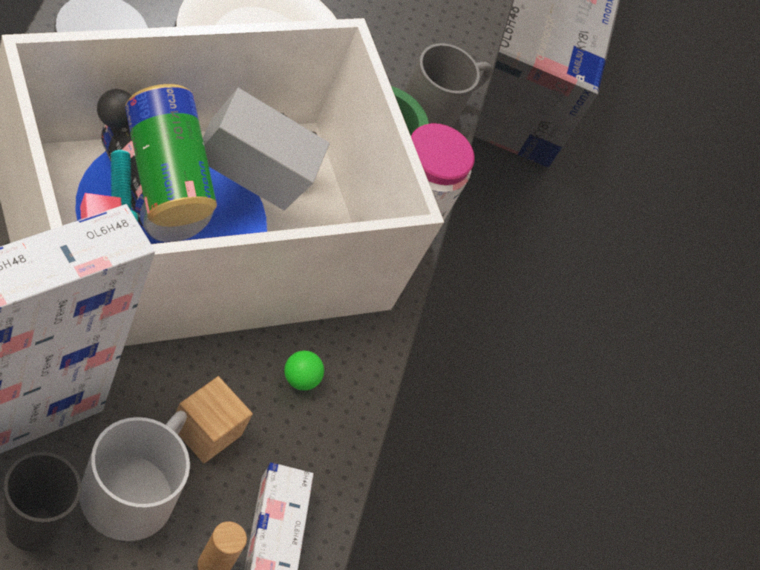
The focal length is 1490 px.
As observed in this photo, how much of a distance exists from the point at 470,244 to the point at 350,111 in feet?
2.982

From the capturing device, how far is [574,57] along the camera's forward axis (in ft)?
8.157

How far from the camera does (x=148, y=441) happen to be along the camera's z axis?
4.545ft

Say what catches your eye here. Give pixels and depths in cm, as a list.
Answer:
- mug (448, 76): 176.3 cm

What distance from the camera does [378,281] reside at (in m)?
1.530

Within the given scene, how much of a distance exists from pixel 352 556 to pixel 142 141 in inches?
36.12

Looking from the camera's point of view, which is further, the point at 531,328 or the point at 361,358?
the point at 531,328

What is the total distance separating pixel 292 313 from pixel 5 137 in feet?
1.098

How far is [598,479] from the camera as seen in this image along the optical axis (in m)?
2.321

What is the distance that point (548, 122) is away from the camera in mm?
2544

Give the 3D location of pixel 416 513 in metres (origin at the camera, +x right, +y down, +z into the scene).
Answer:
(0.054, 0.337, 2.192)

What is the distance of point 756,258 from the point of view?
8.773ft

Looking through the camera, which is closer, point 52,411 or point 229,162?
point 52,411

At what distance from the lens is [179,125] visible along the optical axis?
1.392 m

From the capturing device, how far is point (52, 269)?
1164mm

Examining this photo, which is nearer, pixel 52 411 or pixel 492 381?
pixel 52 411

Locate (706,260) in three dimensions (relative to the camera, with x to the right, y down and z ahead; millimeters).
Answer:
(578, -43, 2634)

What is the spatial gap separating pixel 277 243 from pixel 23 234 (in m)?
0.252
